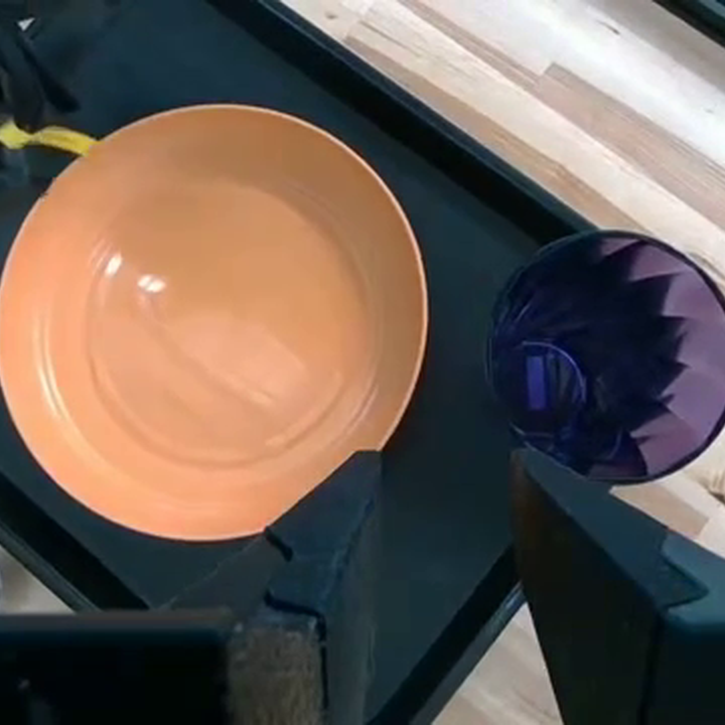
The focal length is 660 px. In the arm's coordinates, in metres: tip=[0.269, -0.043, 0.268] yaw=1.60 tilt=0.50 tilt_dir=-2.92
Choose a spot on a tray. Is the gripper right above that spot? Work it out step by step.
Tray: at (148, 57)
Spot straight below the gripper: (458, 459)
Offset right in the picture ≈ -0.200 m
Offset up in the picture ≈ 0.260 m
Picture right, in the arm's axes = (cos(yaw), sin(yaw)) = (cos(1.60), sin(1.60)) = (-0.029, 1.000)
Picture up, in the arm's axes = (-sin(yaw), cos(yaw)) = (-1.000, -0.029)
Move = offset right * picture right + offset up * picture up = -0.200 * (-0.029, 1.000) + 0.260 * (-1.000, -0.029) = (-0.254, -0.208) m
New position = tip + move = (0.269, -0.043) + (-0.254, -0.208) = (0.015, -0.251) m
Distance to move = sqrt((-0.254)^2 + (-0.208)^2) = 0.328 m
Lined up (within 0.02 m)? 0.328 >= 0.02, so no
